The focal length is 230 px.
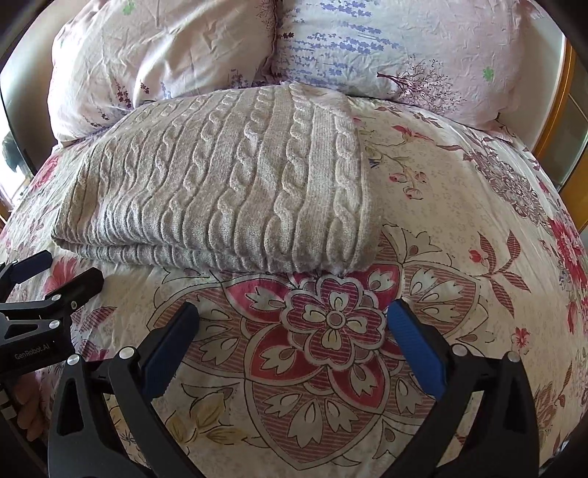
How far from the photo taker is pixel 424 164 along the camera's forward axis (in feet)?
0.61

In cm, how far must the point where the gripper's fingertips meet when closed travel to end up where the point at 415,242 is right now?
8.7

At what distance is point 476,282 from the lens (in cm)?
11.4

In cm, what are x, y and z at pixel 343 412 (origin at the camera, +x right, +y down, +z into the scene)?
(2.3, 8.2, 8.1)

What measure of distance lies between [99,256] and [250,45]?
0.29 m

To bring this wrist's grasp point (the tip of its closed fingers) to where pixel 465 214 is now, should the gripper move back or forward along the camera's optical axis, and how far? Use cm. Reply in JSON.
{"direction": "forward", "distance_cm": 2.0}

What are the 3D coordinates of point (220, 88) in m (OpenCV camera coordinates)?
(-0.101, -0.205, 0.249)

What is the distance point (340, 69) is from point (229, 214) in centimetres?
27.3

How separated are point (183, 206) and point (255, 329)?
0.07m

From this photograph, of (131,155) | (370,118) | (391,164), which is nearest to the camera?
(131,155)

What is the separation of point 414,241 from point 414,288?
3.5 cm

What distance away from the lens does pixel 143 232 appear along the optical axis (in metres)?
0.10

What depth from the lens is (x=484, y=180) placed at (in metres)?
0.18

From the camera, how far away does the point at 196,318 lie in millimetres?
104

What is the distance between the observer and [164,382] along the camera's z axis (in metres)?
0.06

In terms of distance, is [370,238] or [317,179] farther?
[317,179]

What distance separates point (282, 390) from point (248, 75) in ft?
1.10

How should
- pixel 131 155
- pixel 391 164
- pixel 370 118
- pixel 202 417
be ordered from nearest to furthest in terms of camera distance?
1. pixel 202 417
2. pixel 131 155
3. pixel 391 164
4. pixel 370 118

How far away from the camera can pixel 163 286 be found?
0.387 feet

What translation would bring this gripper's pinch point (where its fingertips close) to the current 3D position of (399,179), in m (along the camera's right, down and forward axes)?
(0.089, -0.086, 0.044)

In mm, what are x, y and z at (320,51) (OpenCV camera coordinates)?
(35, -246, 221)

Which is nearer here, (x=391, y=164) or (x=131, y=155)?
(x=131, y=155)

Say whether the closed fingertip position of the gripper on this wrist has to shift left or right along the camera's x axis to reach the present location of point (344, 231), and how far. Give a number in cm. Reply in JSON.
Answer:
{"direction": "right", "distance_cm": 2.0}

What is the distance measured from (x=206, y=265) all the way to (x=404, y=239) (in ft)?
0.41

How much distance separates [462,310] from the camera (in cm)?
10.5

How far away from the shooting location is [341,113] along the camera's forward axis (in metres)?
0.13
